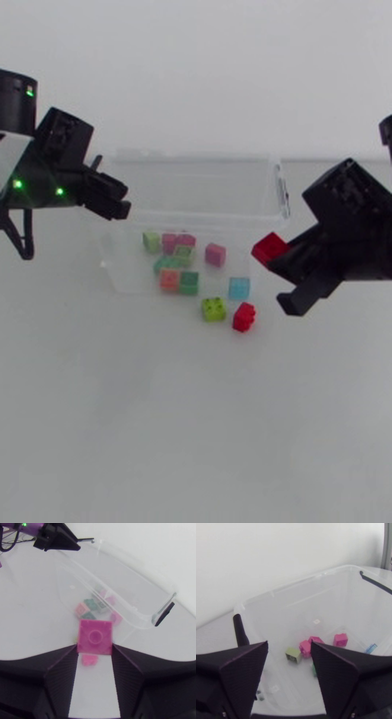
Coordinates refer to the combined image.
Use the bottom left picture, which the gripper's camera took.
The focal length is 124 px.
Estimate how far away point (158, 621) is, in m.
0.174
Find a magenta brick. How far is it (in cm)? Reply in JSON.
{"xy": [94, 636], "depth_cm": 10.3}
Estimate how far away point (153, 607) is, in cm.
42.5
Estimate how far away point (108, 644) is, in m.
0.100
